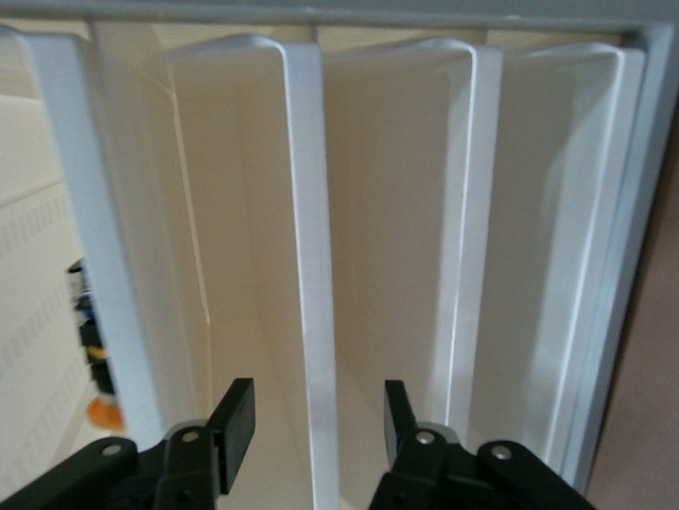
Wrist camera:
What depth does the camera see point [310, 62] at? The depth is 0.126 m.
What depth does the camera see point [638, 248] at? The depth is 0.189 m.
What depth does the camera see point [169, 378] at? The depth is 0.163 m.
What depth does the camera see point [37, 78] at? The depth is 0.107 m.
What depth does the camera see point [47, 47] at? The depth is 0.106 m.
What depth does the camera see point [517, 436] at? The depth is 0.257 m.
